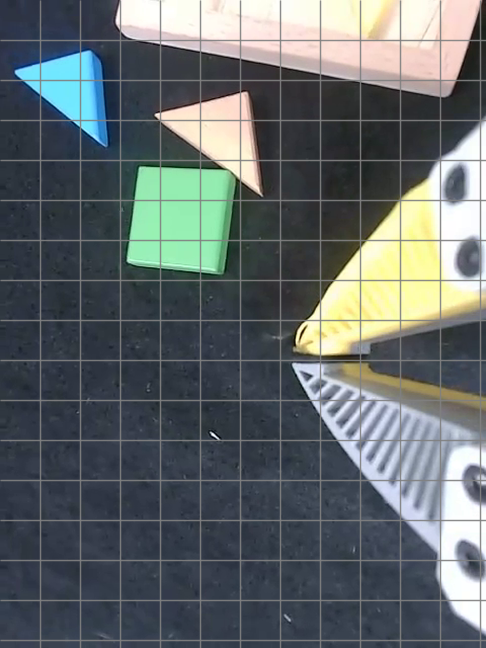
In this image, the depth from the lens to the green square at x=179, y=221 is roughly 0.159 m.
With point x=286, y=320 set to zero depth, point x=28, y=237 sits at 0.024 m.
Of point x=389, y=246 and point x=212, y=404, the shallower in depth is point x=389, y=246.
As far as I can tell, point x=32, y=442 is 0.185 m from the camera.
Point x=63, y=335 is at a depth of 0.181 m.
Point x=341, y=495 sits 0.156 m from the camera.
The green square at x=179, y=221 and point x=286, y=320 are 0.050 m apart.
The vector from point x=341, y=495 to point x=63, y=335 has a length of 0.119 m.
